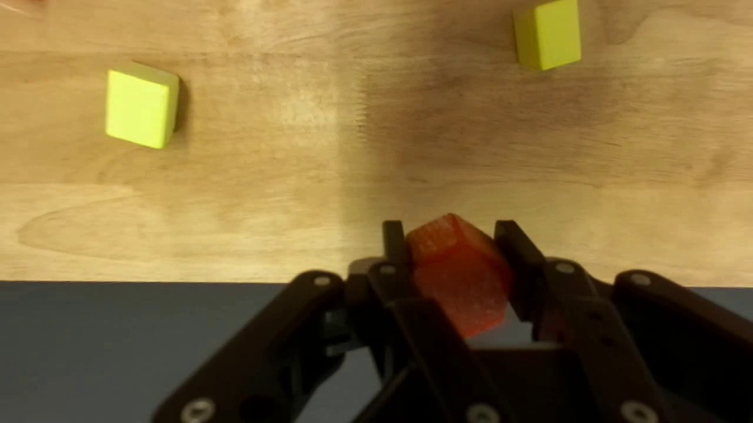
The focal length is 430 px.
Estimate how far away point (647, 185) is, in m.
0.262
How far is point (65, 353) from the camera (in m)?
0.330
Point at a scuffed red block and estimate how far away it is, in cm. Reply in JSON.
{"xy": [462, 284], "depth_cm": 14.5}
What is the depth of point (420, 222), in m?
0.274
